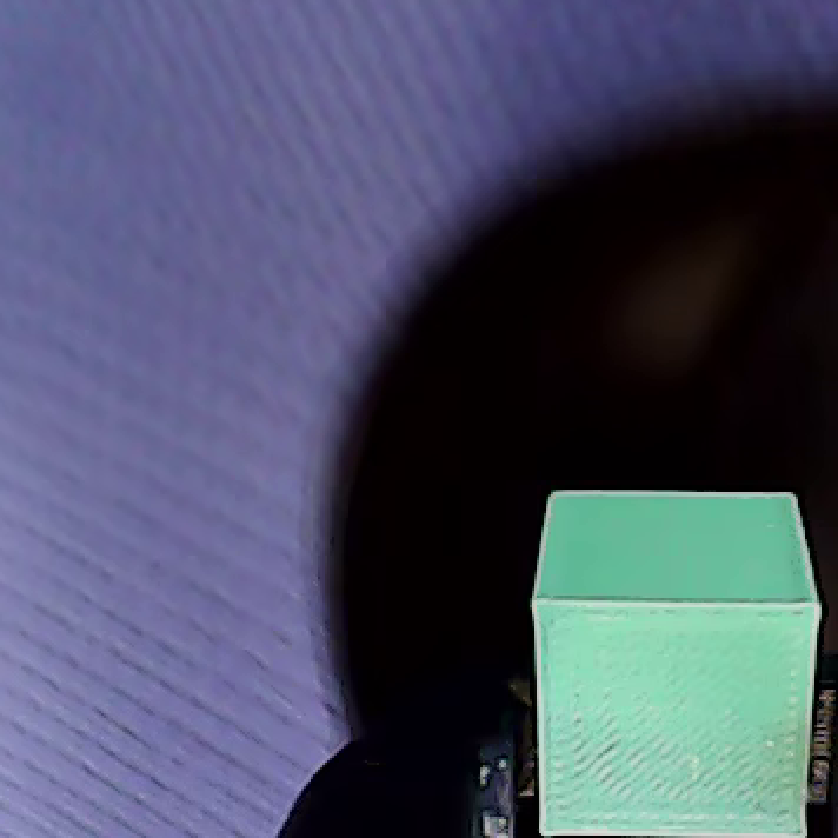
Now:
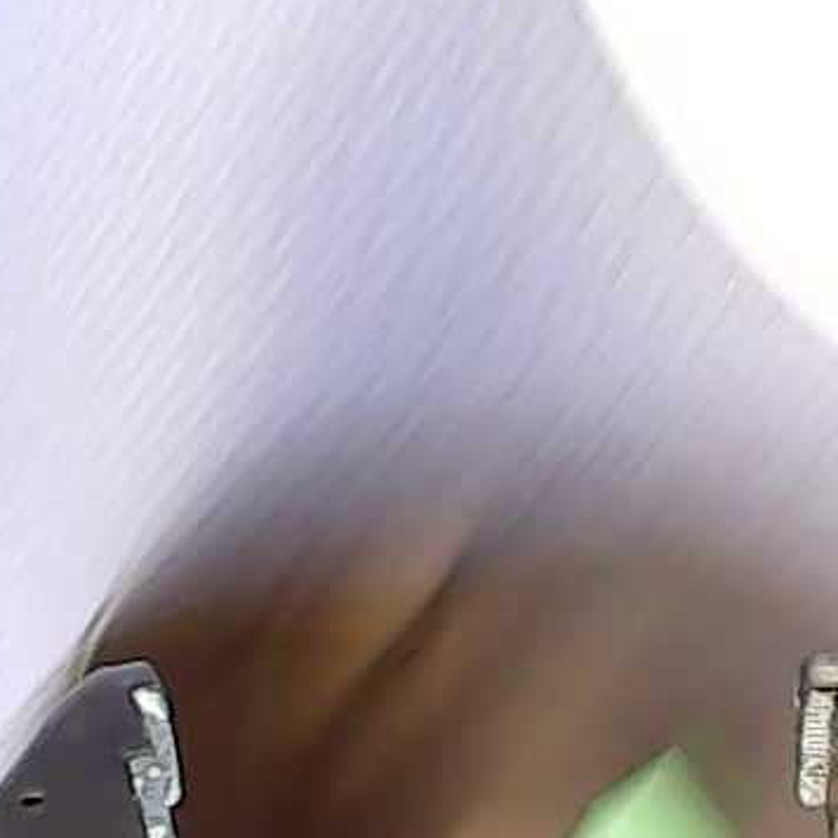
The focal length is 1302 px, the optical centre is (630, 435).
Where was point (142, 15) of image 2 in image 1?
out of view
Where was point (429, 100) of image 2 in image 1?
out of view
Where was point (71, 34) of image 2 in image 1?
out of view
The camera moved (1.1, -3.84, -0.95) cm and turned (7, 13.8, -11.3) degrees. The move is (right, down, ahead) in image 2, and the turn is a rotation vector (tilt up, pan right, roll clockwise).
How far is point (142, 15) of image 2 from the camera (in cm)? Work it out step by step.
Match in image 1: out of view, so can't triangulate
Estimated depth ≈ 21.6 cm
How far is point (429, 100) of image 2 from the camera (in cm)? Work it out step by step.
Match in image 1: out of view, so can't triangulate
Estimated depth ≈ 21.2 cm
